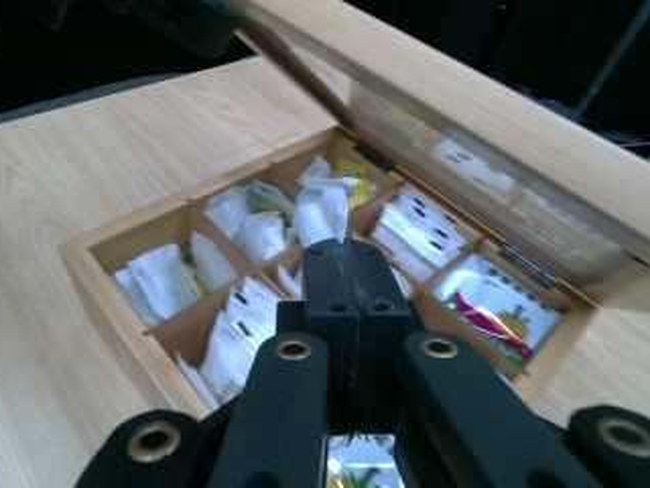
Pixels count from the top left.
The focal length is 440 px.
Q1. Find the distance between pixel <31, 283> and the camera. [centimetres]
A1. 30.1 centimetres, roughly.

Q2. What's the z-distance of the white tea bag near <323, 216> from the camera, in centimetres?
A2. 14.6 centimetres or so.

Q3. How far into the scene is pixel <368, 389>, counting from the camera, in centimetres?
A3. That's 8.1 centimetres.

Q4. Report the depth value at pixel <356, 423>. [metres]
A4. That's 0.081 metres.

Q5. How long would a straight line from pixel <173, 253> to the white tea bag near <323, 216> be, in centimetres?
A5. approx 17.2 centimetres

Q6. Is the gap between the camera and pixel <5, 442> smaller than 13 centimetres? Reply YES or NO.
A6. NO

